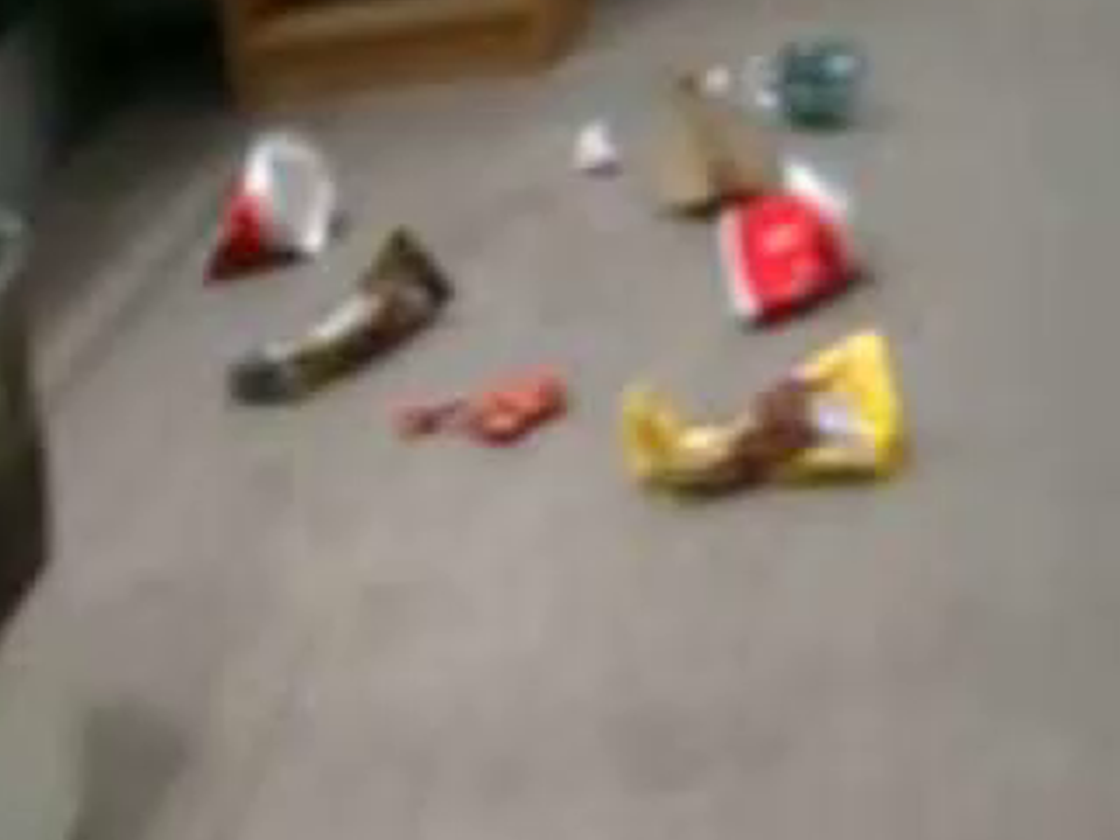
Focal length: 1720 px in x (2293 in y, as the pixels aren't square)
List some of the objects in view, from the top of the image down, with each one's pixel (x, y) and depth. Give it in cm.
1. red and white wrapper: [281, 211]; 164.0 cm
2. red and white wrapper: [782, 253]; 134.9 cm
3. brown candy wrapper: [404, 292]; 144.8 cm
4. yellow candy wrapper: [838, 418]; 111.9 cm

